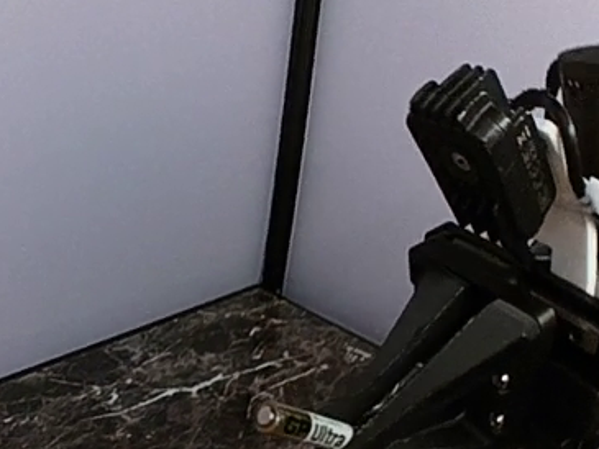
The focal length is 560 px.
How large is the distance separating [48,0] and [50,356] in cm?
45.5

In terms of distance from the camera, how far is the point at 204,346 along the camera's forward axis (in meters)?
0.75

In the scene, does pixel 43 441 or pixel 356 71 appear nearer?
pixel 43 441

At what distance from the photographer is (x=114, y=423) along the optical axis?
0.57 meters

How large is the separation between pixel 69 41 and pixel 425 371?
1.892ft

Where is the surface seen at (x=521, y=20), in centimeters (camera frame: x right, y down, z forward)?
(29.7, -27.4, 68.2)

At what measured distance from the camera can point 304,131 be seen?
946mm

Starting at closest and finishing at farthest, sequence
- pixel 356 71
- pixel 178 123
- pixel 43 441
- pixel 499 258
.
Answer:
pixel 499 258, pixel 43 441, pixel 178 123, pixel 356 71

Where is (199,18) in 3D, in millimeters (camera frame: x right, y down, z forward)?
(-131, -286, 734)

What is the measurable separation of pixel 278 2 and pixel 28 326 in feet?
1.98

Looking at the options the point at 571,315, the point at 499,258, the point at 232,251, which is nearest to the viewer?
the point at 571,315

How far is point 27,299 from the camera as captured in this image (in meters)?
0.64

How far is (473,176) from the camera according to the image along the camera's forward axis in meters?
0.17

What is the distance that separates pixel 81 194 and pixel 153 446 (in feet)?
1.06

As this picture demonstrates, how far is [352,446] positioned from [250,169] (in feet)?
2.50

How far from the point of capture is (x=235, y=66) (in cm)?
81.8

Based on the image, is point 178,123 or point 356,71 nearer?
point 178,123

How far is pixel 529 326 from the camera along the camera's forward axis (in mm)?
174

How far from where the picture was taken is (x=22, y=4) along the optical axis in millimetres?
530

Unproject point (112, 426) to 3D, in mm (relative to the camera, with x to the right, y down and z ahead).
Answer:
(-203, 221, 564)

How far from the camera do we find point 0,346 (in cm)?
61.8

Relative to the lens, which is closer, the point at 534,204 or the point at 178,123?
the point at 534,204

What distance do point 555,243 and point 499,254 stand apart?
0.03 metres
